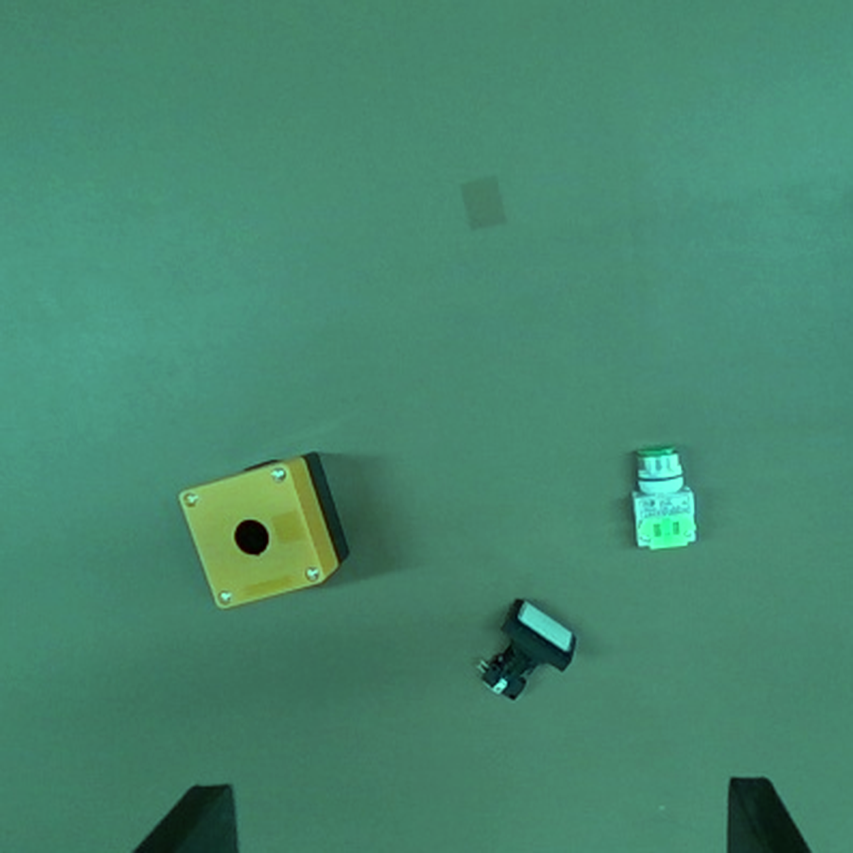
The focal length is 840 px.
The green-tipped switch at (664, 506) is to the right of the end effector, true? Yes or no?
Yes.
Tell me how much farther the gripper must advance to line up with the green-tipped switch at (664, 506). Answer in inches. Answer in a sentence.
The green-tipped switch at (664, 506) is 14.5 inches ahead.
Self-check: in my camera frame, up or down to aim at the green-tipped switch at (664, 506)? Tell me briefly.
Up, in its own frame.
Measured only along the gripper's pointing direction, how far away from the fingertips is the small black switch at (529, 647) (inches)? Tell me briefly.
14.6 inches or so.
